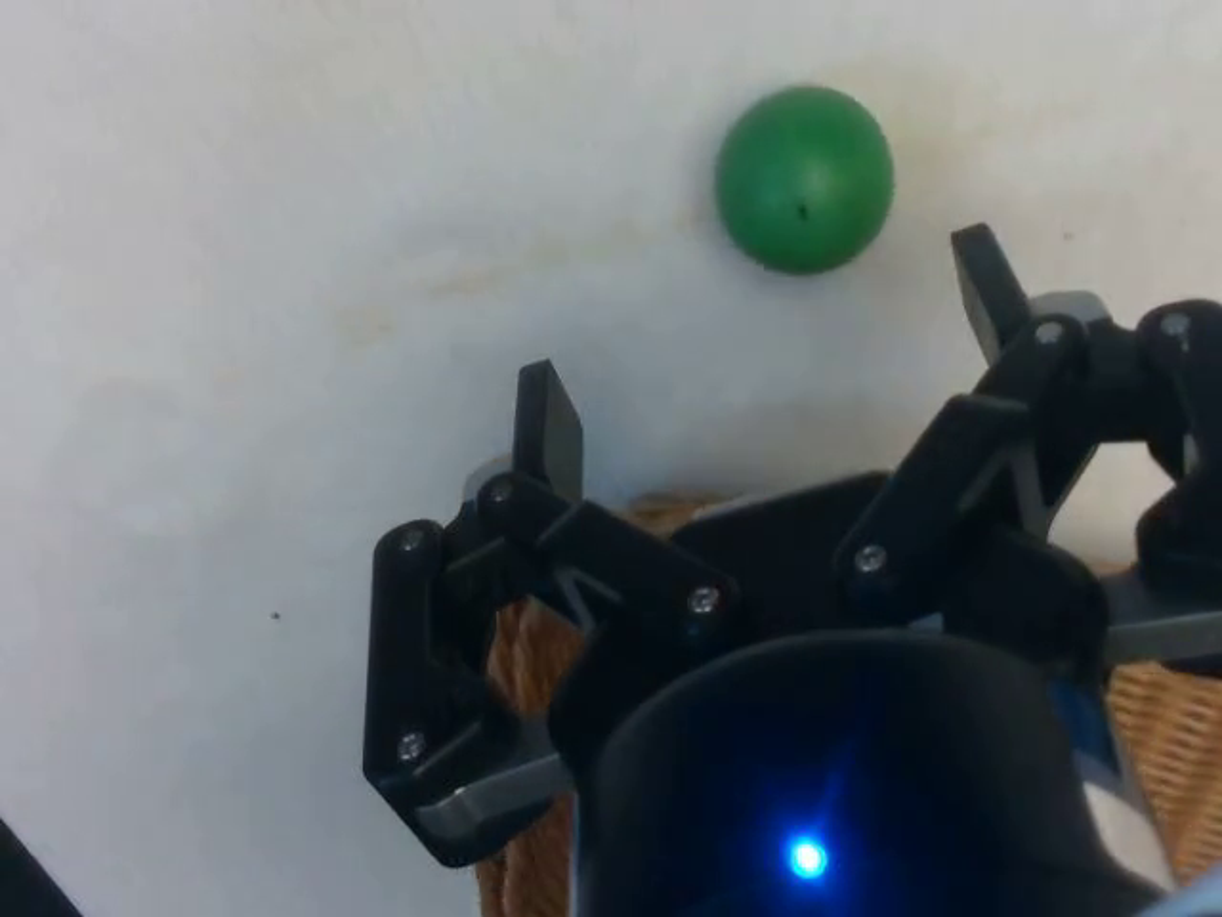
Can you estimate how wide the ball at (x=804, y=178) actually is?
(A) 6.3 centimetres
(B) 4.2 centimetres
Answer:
B
